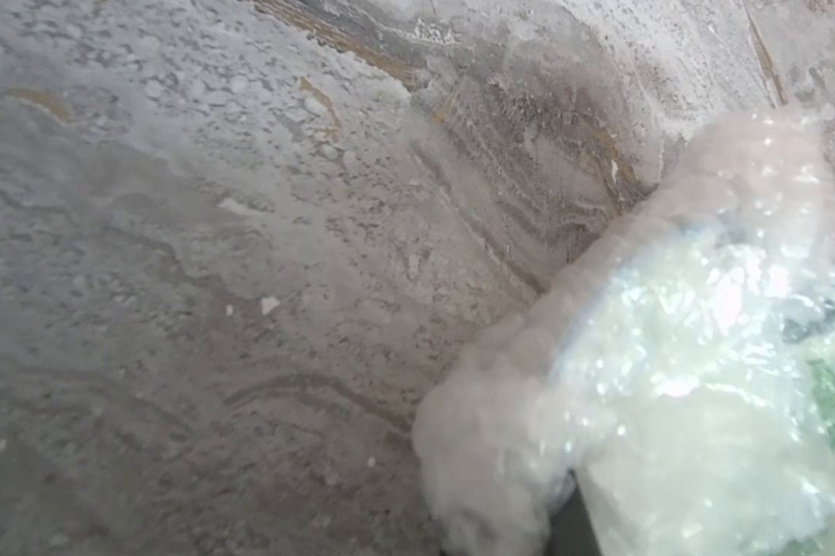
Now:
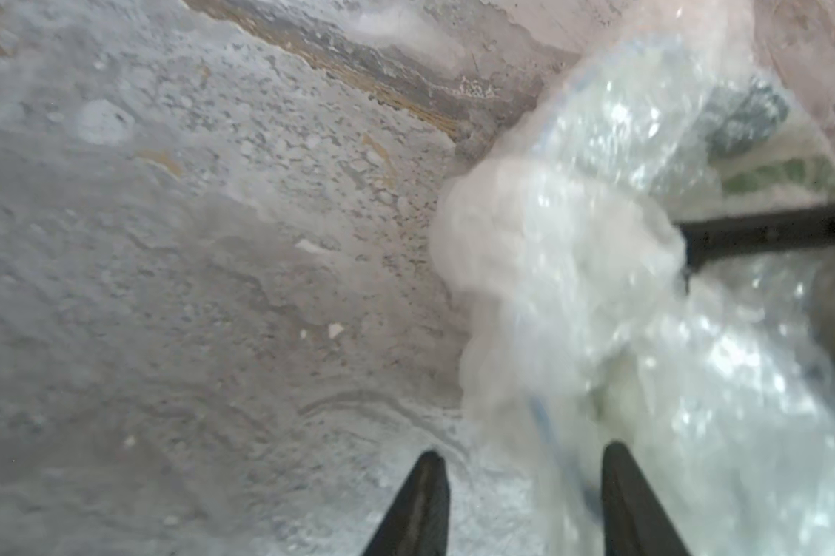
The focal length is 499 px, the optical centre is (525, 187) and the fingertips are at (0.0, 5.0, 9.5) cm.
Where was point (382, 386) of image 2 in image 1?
[328, 368]
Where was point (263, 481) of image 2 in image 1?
[180, 486]
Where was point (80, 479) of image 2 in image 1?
out of view
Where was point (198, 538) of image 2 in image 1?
out of view
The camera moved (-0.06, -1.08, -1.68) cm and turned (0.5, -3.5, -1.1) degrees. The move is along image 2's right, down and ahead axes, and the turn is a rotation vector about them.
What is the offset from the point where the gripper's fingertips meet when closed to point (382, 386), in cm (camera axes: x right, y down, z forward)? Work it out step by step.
In image 1: (328, 368)
Lens distortion: small
With the camera's turn undone = (328, 368) rotated by (-0.5, 3.5, 1.1) degrees = (359, 365)
Shift in x = 359 - 382 = -23 px
Pixels from centre = 359 - 525 = -166 px
Depth = (focal length * move right - pixels from centre * move ahead) / shift = (499 * (-0.06) - (-166) * (-1.68)) / (-23) = (-29.94 - 278.88) / (-23) = -308.82 / (-23) = 13.4 cm
Right of the camera ~ -3.8 cm
Down from the camera ~ 5.0 cm
From the fingertips = (right, down, depth) - fingertips = (-3.8, 5.0, 13.4) - (0.0, 5.0, 9.5) = (-3.8, 0.0, 3.9) cm
Would closing now pinch that exact spot? no
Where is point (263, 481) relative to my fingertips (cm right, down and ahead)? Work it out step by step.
In image 1: (180, 486)
Lens distortion: small
With the camera's turn undone = (180, 486) rotated by (-0.5, 3.5, 1.1) degrees = (216, 474)
Shift in x = 216 - 263 = -47 px
Pixels from centre = 216 - 525 = -309 px
Depth = (focal length * move right - pixels from centre * move ahead) / shift = (499 * (-0.06) - (-309) * (-1.68)) / (-47) = (-29.94 - 519.12) / (-47) = -549.06 / (-47) = 11.7 cm
Right of the camera ~ -6.2 cm
Down from the camera ~ 6.5 cm
From the fingertips = (right, down, depth) - fingertips = (-6.2, 6.5, 11.7) - (0.0, 5.0, 9.5) = (-6.2, 1.5, 2.2) cm
Would closing now pinch that exact spot? no
